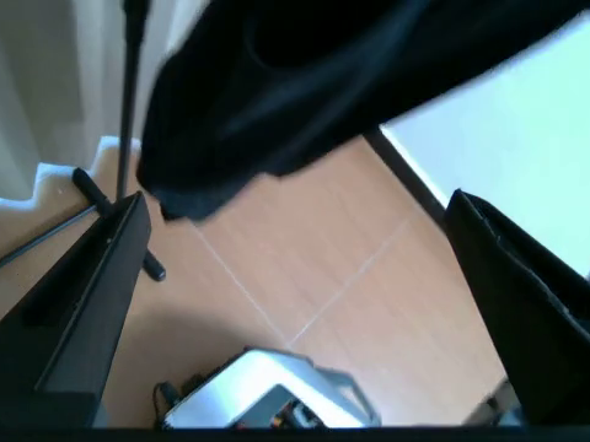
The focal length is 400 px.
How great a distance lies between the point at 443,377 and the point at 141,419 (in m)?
0.967

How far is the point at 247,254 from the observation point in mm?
1259

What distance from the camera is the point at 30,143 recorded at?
2.989 feet

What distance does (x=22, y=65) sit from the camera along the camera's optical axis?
0.675m

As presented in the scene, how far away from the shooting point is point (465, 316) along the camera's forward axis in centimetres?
150.4

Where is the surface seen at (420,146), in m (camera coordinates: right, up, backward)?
(0.461, 0.275, -1.503)

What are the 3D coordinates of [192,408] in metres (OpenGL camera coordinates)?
(-0.214, -0.389, -0.815)

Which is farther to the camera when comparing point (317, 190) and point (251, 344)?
point (317, 190)

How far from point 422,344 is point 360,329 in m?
0.240

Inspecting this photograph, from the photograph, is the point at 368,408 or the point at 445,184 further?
the point at 445,184

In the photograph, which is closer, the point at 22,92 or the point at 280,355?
the point at 22,92

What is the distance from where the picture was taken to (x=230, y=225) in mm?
1269

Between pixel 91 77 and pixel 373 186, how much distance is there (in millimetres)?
1066

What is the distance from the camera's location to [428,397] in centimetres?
132.2

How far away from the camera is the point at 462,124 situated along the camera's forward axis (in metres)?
1.344

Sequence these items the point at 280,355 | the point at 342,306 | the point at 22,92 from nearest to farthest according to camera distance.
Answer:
the point at 22,92
the point at 280,355
the point at 342,306

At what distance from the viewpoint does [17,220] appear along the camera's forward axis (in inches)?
40.36

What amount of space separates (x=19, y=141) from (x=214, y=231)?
0.574 meters

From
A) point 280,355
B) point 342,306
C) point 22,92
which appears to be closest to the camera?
point 22,92

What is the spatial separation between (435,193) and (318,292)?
0.616 m

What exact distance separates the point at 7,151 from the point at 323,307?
0.958 metres

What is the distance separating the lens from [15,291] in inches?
38.19

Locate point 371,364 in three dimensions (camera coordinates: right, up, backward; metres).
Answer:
(0.243, -0.458, -1.292)
